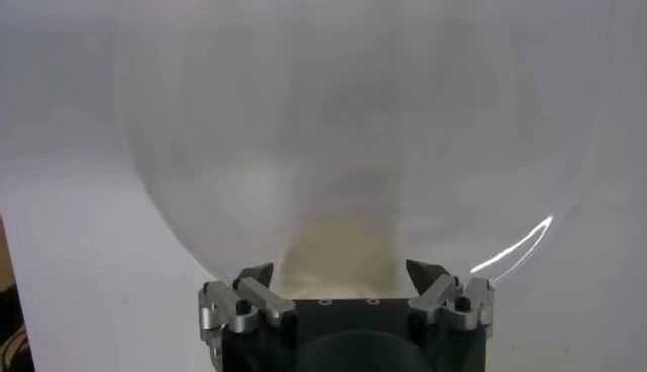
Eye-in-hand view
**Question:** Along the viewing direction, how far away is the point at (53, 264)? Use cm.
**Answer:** 25.2

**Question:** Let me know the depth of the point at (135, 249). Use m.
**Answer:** 0.250

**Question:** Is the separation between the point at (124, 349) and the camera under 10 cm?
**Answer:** no

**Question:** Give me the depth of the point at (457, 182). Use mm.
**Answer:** 241

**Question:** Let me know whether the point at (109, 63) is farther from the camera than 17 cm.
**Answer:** yes

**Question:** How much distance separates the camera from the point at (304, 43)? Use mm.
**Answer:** 219

